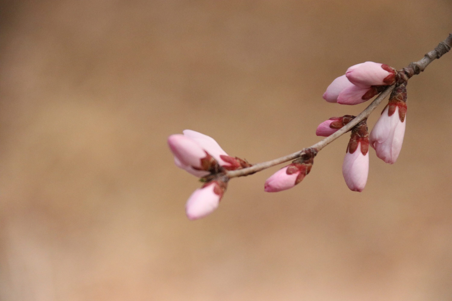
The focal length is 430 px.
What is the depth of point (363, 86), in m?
0.092
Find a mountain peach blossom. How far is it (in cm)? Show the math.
Pixel: (200, 154)
Edge pixels: (167, 142), (245, 165)
Apparent span = √((245 - 167)² + (165 - 142)²) = 81 px
True span ≈ 1.6 cm
Distance from the camera = focal length × true span / apparent span = 430 × 1.6 / 81 = 8.5 cm
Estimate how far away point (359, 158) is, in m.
0.093
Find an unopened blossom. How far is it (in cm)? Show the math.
Pixel: (390, 128)
Edge pixels: (383, 160), (401, 85)
Apparent span = √((401 - 383)² + (160 - 85)²) = 77 px
True span ≈ 1.7 cm
Distance from the camera = focal length × true span / apparent span = 430 × 1.7 / 77 = 9.5 cm
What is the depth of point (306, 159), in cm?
8.7
